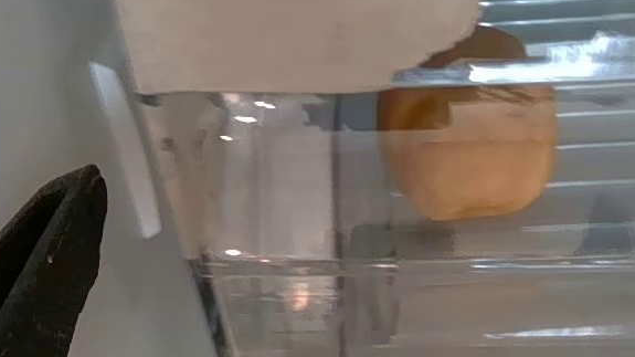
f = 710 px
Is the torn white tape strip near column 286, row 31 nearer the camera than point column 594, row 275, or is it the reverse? torn white tape strip near column 286, row 31
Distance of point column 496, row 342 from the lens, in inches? 8.5
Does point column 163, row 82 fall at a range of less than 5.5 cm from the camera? no
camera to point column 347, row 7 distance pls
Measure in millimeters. 114
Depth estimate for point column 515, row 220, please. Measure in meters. 0.236
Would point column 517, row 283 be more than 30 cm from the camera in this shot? no
